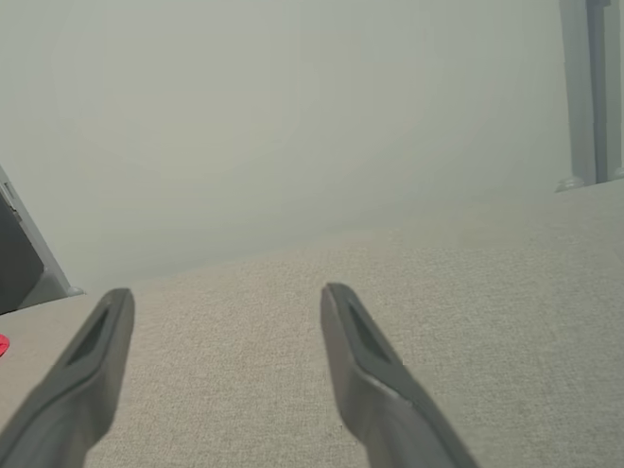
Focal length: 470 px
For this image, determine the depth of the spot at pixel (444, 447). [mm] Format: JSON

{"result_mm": 72}

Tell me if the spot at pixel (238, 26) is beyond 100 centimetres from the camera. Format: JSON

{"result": false}

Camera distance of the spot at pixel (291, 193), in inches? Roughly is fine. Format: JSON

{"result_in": 31}

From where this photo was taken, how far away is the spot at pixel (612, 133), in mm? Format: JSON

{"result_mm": 720}

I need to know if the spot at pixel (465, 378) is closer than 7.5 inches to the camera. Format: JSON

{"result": false}

